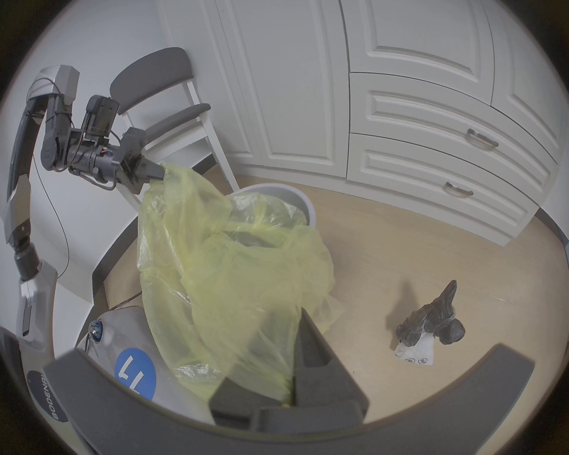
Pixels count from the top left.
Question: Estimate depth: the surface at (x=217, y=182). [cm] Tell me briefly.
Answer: From where the picture was taken, the surface at (x=217, y=182) is about 89.1 cm away.

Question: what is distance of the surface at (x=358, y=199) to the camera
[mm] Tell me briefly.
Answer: From the viewpoint of this photo, the surface at (x=358, y=199) is 591 mm away.

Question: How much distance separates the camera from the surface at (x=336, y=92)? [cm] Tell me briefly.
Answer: From the lens, the surface at (x=336, y=92) is about 33.9 cm away.

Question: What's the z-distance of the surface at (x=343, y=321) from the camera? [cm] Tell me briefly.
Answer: Looking through the camera, the surface at (x=343, y=321) is about 33.1 cm away.

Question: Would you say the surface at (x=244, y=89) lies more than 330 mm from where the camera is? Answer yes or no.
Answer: Yes.

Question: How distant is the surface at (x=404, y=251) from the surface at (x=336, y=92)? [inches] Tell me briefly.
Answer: The distance from the surface at (x=336, y=92) to the surface at (x=404, y=251) is 20.6 in.

